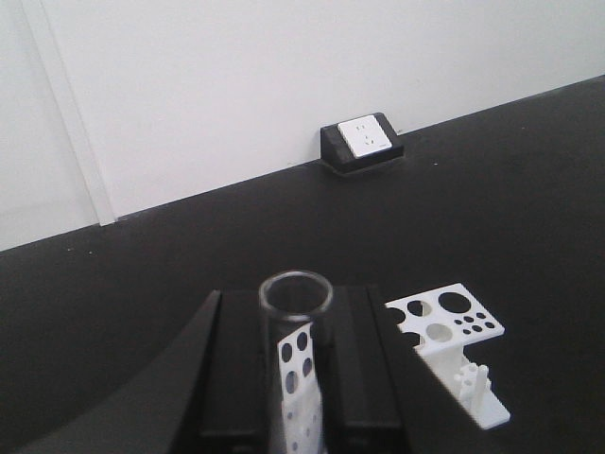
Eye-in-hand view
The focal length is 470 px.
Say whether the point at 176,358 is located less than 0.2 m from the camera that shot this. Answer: Yes.
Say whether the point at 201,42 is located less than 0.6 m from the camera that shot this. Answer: No.
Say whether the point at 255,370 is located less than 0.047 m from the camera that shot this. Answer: No.
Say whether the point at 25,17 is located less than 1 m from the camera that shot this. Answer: Yes.
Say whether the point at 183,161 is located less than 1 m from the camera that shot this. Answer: Yes.
